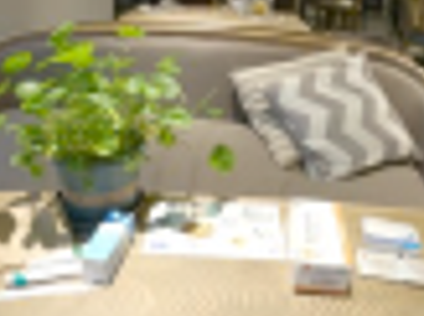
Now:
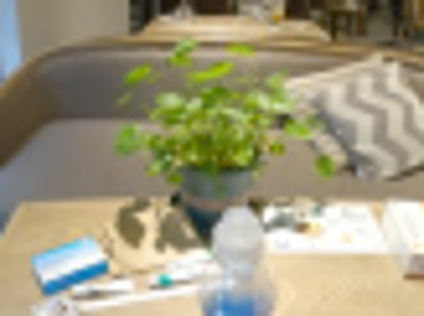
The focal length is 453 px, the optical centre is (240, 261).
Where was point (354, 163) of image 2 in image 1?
[303, 159]
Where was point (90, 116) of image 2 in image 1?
hidden
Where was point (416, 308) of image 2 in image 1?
out of view
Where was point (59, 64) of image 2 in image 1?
[14, 53]
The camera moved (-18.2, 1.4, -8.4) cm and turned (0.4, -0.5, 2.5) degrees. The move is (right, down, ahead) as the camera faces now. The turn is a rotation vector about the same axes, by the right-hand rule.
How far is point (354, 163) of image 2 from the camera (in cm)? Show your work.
Same point in image 1: (303, 159)
Lens distortion: small
Without the rotation = (303, 159) rotated by (-0.4, 0.5, -2.5) degrees = (302, 159)
Shift in x = 302 - 354 = -52 px
Pixels from centre = 302 - 240 = 62 px
Depth = (focal length × move right - pixels from centre × move ahead) / shift = (453 × (-18.2) - 62 × (-8.4)) / (-52) = (-8244.6 - (-520.8)) / (-52) = -7723.8 / (-52) = 148.5 cm
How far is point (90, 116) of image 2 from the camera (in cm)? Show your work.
Same point in image 1: hidden, so can't triangulate
Depth ≈ 162.5 cm
